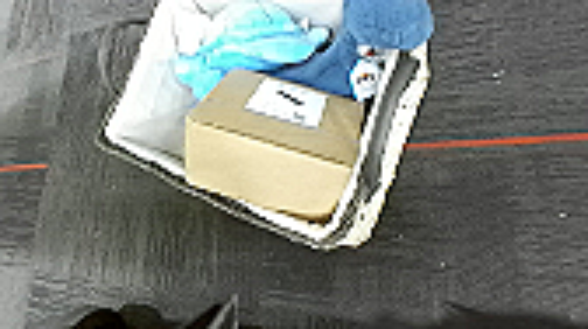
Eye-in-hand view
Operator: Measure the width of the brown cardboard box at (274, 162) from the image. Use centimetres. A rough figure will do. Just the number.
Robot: 16
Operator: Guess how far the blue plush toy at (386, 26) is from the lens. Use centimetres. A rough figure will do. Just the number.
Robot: 26
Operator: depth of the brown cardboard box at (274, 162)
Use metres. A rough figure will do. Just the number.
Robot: 0.29
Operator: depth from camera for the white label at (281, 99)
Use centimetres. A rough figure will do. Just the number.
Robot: 34
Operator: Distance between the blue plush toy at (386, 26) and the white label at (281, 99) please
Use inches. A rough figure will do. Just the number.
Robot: 5
